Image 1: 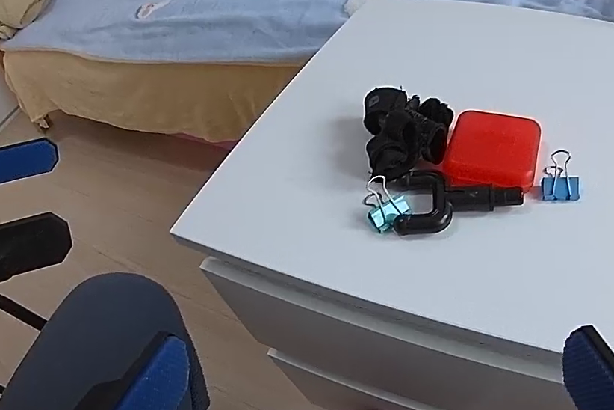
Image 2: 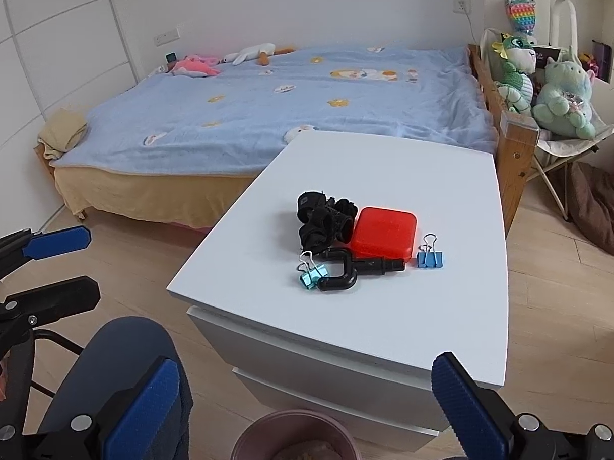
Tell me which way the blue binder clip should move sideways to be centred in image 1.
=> Left
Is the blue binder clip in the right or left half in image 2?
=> Right
